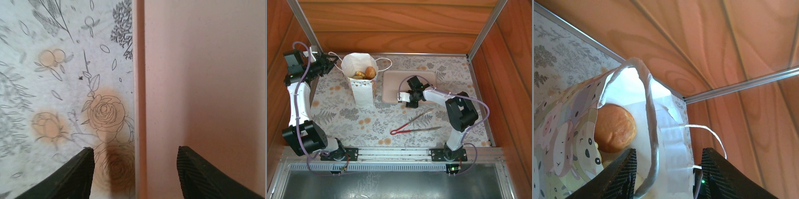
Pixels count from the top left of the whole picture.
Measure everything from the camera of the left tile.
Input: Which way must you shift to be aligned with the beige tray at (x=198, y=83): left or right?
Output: right
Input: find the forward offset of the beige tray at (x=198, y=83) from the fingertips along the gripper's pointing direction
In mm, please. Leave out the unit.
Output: 43
